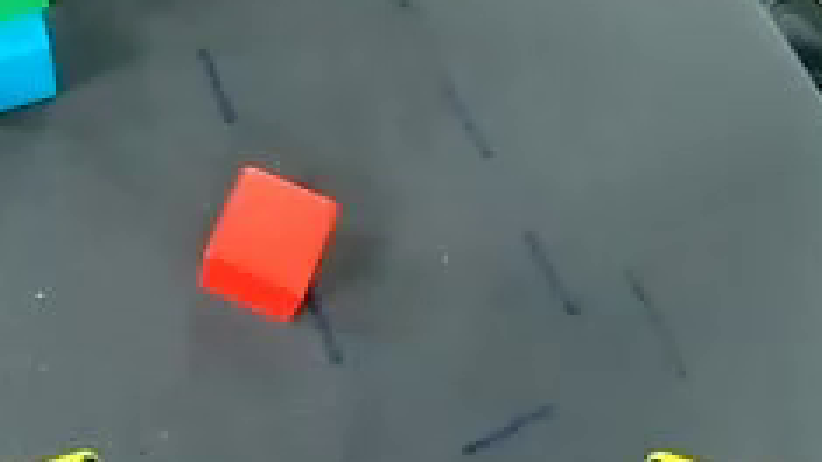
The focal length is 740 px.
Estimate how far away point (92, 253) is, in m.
0.215
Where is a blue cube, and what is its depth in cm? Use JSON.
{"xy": [8, 71], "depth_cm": 20.8}
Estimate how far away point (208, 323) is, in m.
0.217
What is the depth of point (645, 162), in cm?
29.3
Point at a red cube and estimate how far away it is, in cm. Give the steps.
Position in the image: (264, 250)
Opposite edges: (216, 222), (316, 265)
Apparent size = √((316 − 216)² + (265 − 222)²) = 109 px
Physical size ≈ 3.0 cm
Depth = focal length × physical size / apparent size = 740 × 3.0 / 109 = 20.4 cm
